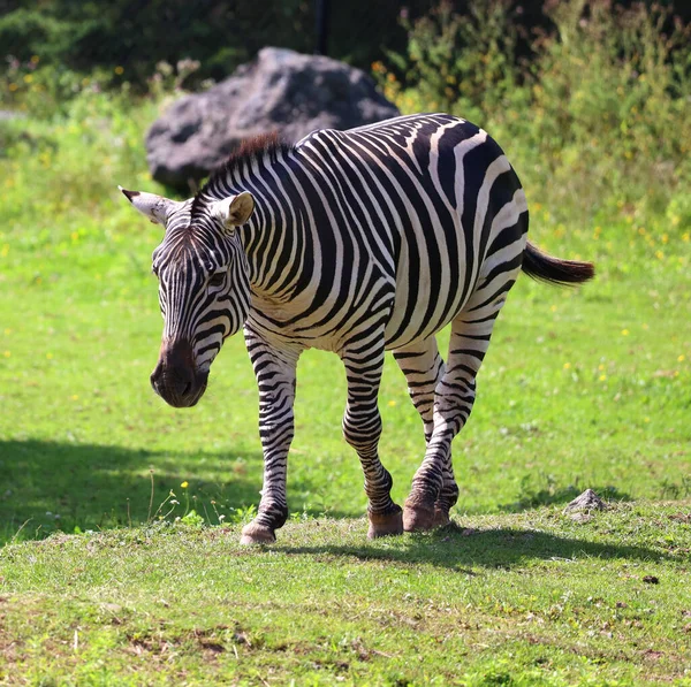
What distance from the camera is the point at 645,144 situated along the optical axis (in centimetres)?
3500

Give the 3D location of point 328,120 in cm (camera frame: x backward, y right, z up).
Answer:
(-3456, -24, 322)

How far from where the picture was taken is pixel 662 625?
10672 mm

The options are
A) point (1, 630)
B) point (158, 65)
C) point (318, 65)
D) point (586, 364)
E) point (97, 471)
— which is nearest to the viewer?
point (1, 630)

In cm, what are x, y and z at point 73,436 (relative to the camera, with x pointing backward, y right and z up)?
(-2175, -247, -85)

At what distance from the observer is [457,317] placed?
1526cm

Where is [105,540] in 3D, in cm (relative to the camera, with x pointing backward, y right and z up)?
(-1326, -133, -109)

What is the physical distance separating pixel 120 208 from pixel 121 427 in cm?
1576

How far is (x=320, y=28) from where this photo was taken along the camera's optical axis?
43.7m

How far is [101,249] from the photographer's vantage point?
34906 millimetres

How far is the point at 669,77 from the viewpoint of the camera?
3634 centimetres

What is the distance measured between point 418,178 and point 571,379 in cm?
1043

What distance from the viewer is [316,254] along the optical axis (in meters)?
12.4

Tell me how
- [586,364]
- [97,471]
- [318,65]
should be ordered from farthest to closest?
[318,65] → [586,364] → [97,471]

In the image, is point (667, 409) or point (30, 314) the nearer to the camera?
point (667, 409)

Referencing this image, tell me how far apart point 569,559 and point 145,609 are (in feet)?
12.4

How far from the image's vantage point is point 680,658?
394 inches

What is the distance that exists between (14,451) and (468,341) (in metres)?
6.53

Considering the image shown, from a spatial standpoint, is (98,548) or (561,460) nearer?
(98,548)

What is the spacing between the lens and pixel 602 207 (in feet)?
112

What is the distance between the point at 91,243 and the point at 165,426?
43.3ft

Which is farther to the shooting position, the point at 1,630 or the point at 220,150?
the point at 220,150

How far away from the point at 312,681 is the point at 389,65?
44.8 meters
